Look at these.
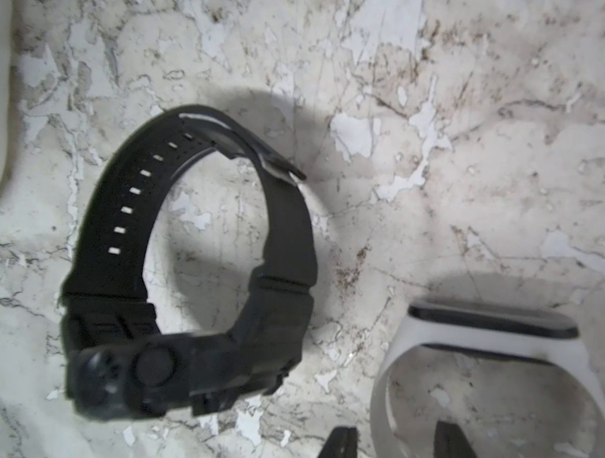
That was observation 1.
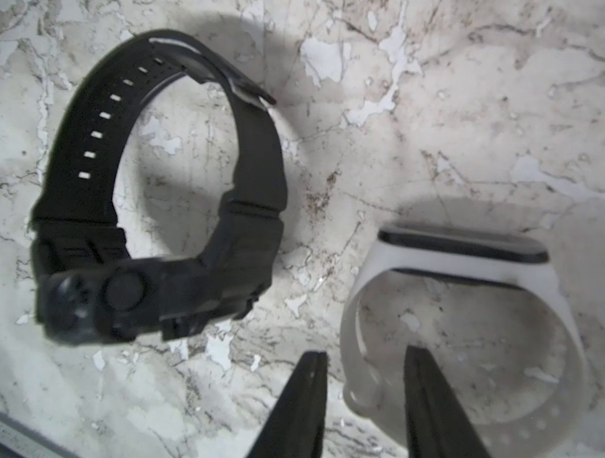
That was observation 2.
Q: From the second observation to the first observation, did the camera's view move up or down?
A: up
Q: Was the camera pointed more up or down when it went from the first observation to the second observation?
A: down
